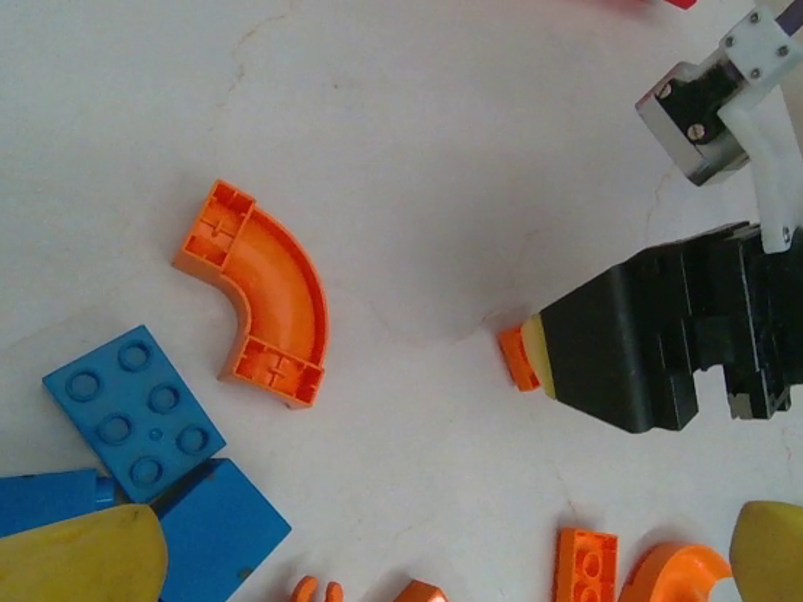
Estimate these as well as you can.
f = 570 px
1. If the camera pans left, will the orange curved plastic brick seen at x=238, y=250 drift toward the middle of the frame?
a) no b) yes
b)
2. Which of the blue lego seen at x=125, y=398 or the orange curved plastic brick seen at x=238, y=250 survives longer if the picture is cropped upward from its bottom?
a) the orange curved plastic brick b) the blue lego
a)
